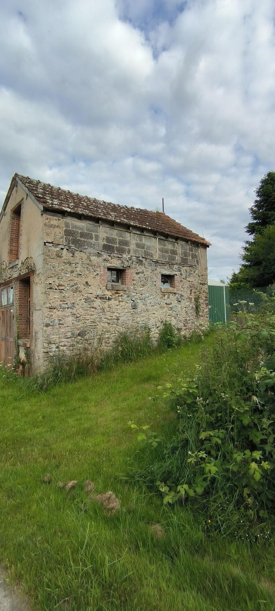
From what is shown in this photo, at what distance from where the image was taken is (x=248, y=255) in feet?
66.1

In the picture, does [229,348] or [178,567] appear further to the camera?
[229,348]

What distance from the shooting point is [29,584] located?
2.00m

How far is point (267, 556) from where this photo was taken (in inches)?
83.3

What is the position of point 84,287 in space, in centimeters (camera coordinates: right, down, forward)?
(-151, -52, 846)

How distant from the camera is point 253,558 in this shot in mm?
2137

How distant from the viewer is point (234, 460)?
2551 millimetres

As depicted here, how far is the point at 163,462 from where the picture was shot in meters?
3.06

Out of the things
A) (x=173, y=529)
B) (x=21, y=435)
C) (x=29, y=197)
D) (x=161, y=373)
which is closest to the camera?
(x=173, y=529)

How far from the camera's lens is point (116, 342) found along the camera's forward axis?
9036mm

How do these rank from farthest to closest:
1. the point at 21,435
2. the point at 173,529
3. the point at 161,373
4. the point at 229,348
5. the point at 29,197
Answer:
the point at 29,197, the point at 161,373, the point at 21,435, the point at 229,348, the point at 173,529

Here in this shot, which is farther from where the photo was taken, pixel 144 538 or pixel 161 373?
pixel 161 373

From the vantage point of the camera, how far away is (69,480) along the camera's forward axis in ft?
10.5

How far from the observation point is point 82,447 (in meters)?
4.03

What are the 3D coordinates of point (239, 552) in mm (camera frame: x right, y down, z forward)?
(735, 1772, 2170)

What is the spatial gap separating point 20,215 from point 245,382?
30.5 ft

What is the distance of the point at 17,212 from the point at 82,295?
4.27 metres

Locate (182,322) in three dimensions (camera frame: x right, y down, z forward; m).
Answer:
(1.67, 0.63, 11.10)

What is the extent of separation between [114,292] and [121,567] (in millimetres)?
7495

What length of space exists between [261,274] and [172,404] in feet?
57.6

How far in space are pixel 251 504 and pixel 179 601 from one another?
89cm

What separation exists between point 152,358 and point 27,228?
533 centimetres

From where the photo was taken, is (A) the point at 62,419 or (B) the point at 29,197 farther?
(B) the point at 29,197
